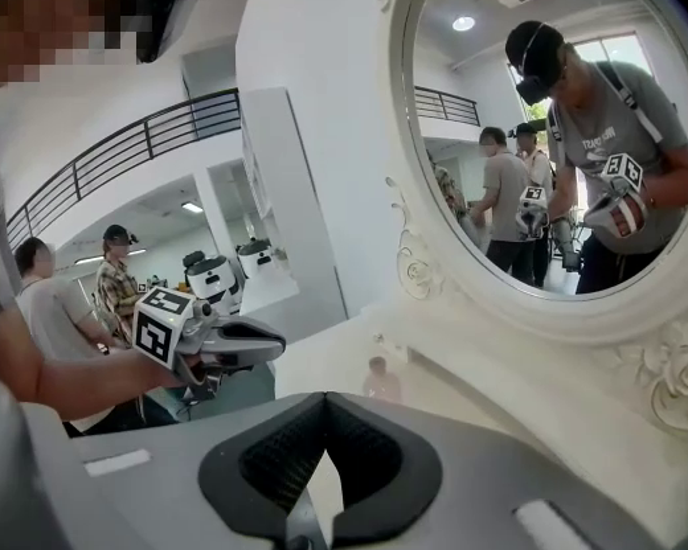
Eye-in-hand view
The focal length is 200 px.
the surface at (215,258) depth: 2.206 metres
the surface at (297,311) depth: 1.171 metres
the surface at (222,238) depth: 2.681 metres
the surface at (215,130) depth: 2.396 metres
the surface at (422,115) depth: 0.336 metres
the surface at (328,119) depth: 0.610 metres
